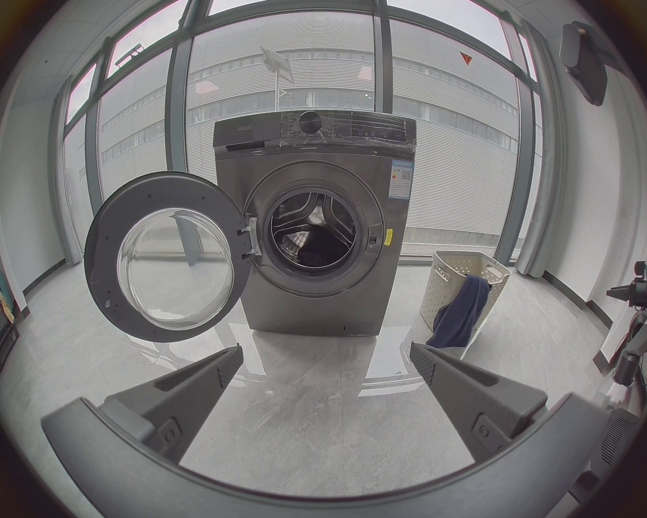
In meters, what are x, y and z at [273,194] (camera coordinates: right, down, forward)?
(-0.147, -0.190, 0.499)

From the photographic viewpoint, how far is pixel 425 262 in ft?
4.572

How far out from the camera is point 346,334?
2.443ft

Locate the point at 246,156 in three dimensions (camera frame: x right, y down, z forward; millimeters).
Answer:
(-218, -293, 440)

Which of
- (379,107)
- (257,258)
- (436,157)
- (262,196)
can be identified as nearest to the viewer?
(262,196)

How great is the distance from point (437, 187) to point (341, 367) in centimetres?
139.9

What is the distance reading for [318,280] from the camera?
624mm

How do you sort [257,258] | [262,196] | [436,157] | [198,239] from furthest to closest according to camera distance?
[436,157] → [257,258] → [262,196] → [198,239]

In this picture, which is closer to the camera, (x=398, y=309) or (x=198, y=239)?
(x=198, y=239)

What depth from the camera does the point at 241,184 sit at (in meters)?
0.479

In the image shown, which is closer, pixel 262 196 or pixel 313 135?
pixel 313 135

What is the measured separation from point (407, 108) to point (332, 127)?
3.412 feet

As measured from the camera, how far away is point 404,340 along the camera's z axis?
0.742 meters

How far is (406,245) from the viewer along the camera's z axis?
142.2 cm

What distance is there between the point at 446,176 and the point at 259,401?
5.791 feet

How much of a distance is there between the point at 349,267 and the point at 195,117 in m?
1.555

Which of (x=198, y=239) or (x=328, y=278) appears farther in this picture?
(x=328, y=278)

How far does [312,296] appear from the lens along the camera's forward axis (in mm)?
652

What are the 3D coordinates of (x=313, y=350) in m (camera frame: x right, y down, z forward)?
(-0.043, 0.385, 0.702)

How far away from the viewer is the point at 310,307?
0.675 metres

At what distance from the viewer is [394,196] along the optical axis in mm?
482

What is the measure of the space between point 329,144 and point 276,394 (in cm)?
80.4

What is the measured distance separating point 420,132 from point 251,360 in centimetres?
168.4
